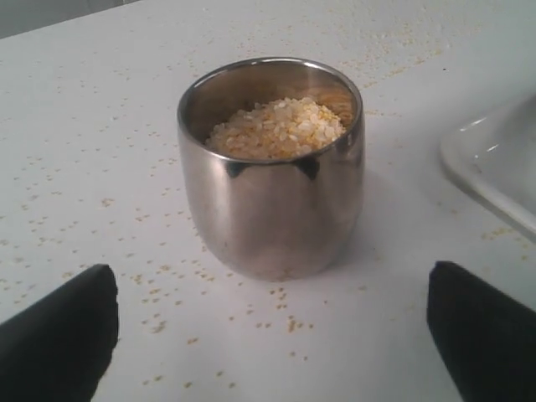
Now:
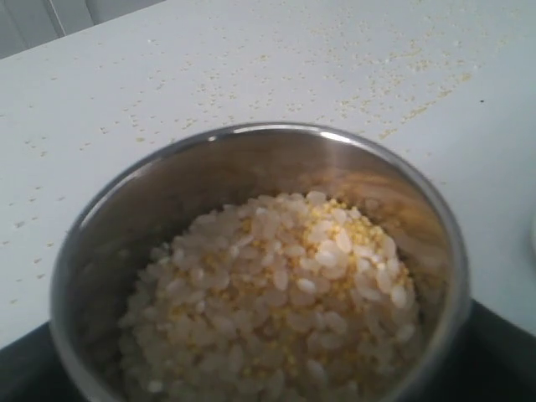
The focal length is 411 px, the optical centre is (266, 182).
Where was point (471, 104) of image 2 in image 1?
[436, 70]
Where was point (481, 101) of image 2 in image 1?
[444, 69]
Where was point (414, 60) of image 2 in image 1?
[403, 38]
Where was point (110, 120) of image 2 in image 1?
[173, 61]
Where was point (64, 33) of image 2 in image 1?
[122, 2]
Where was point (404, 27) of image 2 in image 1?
[403, 13]
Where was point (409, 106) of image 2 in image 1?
[390, 68]
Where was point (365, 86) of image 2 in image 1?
[362, 53]
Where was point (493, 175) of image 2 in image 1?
[435, 114]
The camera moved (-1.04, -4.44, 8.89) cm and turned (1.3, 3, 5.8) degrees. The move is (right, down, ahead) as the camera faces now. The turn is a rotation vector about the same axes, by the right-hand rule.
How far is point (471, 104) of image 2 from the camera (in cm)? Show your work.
In image 1: (436, 70)
Lens distortion: small
Corrected for the turn = (436, 70) rotated by (-1.3, -3, -5.8) degrees = (399, 67)
Disparity in x = 399 − 471 = -72 px
Pixels from centre = 399 − 266 = 133 px
Depth = (focal length × move right − pixels from centre × move ahead) ÷ disparity = (411 × (-1.04) − 133 × 8.89) ÷ (-72) = (-427.44 − 1182.37) ÷ (-72) = -1609.81 ÷ (-72) = 22.4 cm
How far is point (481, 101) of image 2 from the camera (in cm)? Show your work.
In image 1: (444, 69)
Lens distortion: small
Corrected for the turn = (444, 69) rotated by (-1.3, -3, -5.8) degrees = (407, 65)
Disparity in x = 407 − 481 = -74 px
Pixels from centre = 407 − 266 = 141 px
Depth = (focal length × move right − pixels from centre × move ahead) ÷ disparity = (411 × (-1.04) − 141 × 8.89) ÷ (-74) = (-427.44 − 1253.49) ÷ (-74) = -1680.93 ÷ (-74) = 22.7 cm
